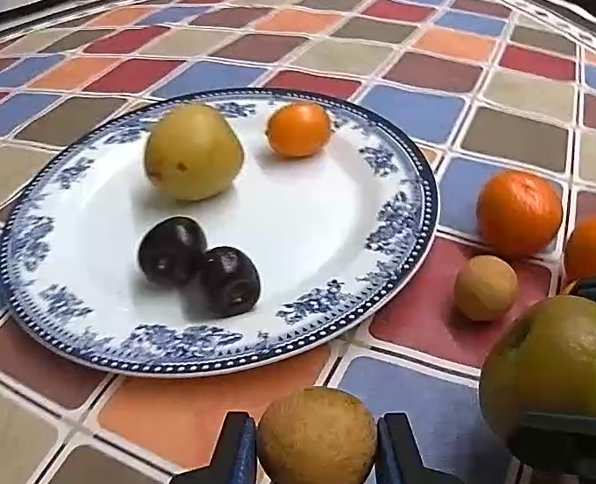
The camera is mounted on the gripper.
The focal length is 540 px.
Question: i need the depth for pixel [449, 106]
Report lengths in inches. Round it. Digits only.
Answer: 14

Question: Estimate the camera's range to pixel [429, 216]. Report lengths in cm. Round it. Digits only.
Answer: 24

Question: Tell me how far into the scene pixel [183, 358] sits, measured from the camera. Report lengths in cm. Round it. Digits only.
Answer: 19

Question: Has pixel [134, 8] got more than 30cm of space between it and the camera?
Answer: Yes

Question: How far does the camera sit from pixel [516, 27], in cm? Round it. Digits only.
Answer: 50

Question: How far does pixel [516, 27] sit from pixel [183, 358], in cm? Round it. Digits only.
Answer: 49

